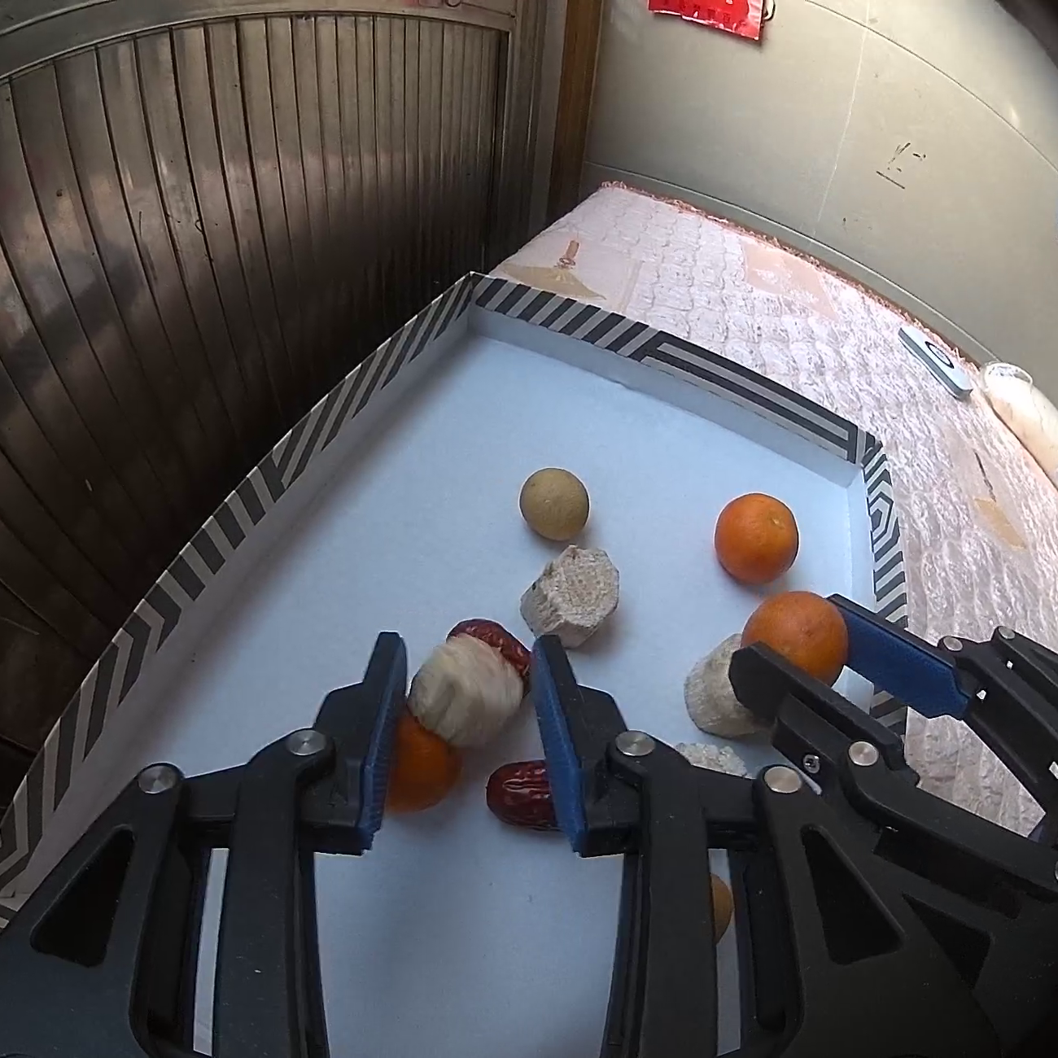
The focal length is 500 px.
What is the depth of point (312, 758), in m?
0.074
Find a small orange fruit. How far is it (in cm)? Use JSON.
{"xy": [420, 763], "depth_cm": 11.1}
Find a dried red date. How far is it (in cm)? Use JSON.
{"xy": [523, 797], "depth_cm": 11.4}
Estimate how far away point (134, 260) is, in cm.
17.9
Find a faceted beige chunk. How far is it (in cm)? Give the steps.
Location: (573, 597)
Opposite edges: (534, 635), (610, 560)
Size in the image = sqrt((610 - 534)^2 + (635 - 560)^2) = 107 px
Physical size ≈ 3.3 cm
Distance from the camera = focal length * physical size / size in the image = 500 * 3.3 / 107 = 15.4 cm
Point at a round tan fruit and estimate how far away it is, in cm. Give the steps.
Location: (553, 504)
Opposite edges: (554, 468), (554, 542)
Size in the image = 542 - 468 = 74 px
Physical size ≈ 2.5 cm
Distance from the camera = focal length * physical size / size in the image = 500 * 2.5 / 74 = 16.9 cm
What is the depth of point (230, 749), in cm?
13.1
